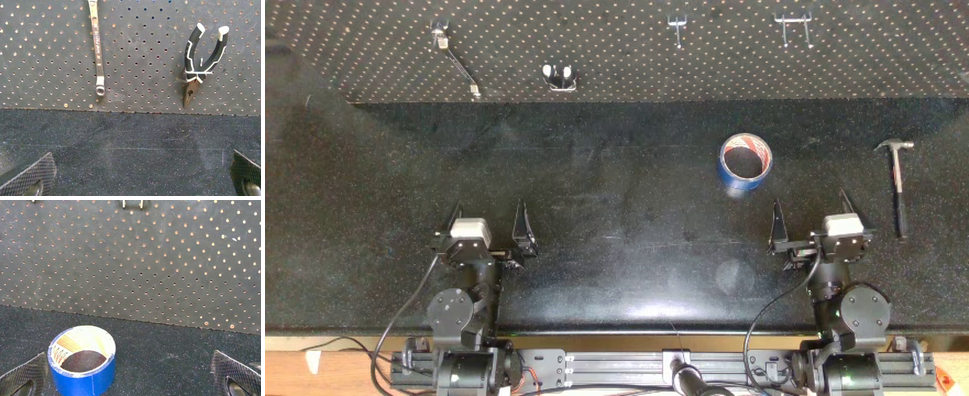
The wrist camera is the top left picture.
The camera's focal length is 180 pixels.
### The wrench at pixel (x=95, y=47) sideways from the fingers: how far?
8.6 cm to the left

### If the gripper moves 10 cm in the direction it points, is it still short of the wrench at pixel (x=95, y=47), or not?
Yes

